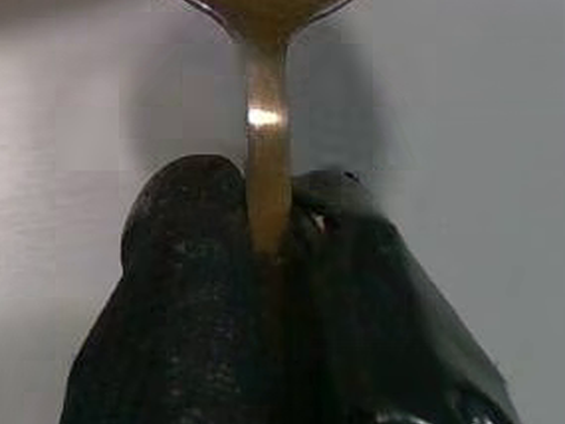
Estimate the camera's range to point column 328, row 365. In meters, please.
approximately 0.066 meters
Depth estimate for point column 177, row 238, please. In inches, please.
approximately 3.0 inches
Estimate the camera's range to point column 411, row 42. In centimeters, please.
approximately 15.1 centimeters
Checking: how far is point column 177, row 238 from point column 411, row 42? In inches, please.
approximately 3.5 inches
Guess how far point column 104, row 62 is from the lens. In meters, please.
approximately 0.133 meters
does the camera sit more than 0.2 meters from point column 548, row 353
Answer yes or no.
no
